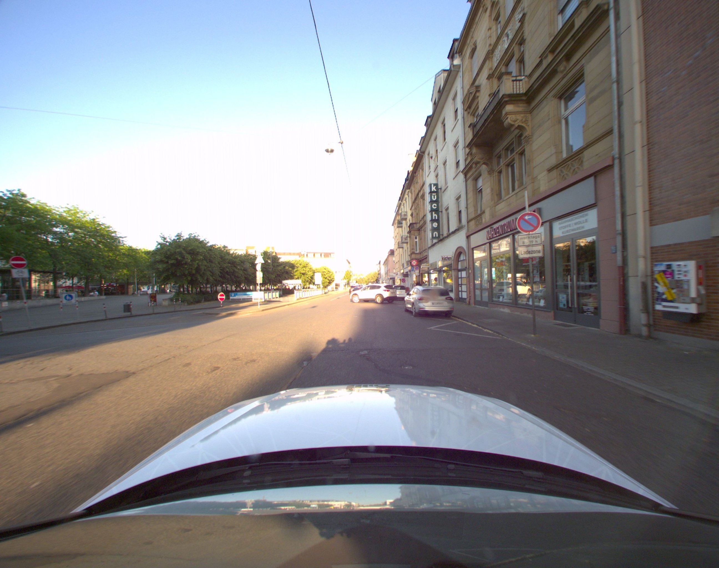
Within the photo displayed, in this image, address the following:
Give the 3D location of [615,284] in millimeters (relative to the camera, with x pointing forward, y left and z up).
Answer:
(7143, -6665, -44)

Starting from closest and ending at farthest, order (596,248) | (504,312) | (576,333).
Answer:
1. (576,333)
2. (596,248)
3. (504,312)

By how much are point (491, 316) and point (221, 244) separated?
37.5m

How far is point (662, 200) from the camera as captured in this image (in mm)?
5987

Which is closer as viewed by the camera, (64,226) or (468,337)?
(468,337)

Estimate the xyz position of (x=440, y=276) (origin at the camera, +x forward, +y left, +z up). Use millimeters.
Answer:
(25384, -7207, 593)

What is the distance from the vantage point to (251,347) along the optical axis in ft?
22.0

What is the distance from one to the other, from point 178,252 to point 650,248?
3100cm

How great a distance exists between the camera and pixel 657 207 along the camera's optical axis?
6.10 metres

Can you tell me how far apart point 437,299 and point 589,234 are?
5.72 metres

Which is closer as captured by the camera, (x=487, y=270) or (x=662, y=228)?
(x=662, y=228)

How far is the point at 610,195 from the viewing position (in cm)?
723

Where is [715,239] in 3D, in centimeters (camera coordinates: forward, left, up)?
(512, -668, 80)

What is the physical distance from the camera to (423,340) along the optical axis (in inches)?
288

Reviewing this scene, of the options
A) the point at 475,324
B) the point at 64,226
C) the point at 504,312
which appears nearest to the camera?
the point at 475,324

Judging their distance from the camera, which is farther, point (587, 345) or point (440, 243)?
point (440, 243)

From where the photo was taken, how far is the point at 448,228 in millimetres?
22573

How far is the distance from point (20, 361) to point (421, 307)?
12.1m

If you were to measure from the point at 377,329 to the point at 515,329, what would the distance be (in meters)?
4.24

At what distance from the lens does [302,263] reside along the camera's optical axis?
6074 cm

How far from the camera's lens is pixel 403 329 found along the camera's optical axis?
888 centimetres

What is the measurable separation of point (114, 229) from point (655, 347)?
200 ft

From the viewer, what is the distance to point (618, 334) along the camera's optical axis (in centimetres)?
694
